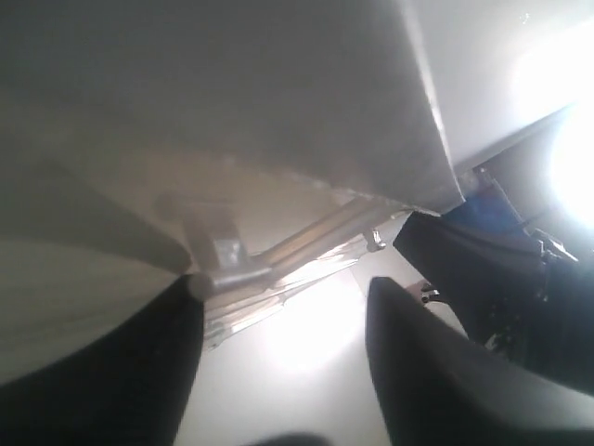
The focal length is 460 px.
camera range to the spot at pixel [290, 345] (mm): 499
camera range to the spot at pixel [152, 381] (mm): 78
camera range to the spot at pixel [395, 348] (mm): 97
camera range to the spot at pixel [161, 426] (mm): 86
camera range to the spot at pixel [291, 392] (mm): 449
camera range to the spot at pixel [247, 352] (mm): 429
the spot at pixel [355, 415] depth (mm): 526
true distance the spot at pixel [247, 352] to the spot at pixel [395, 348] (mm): 355
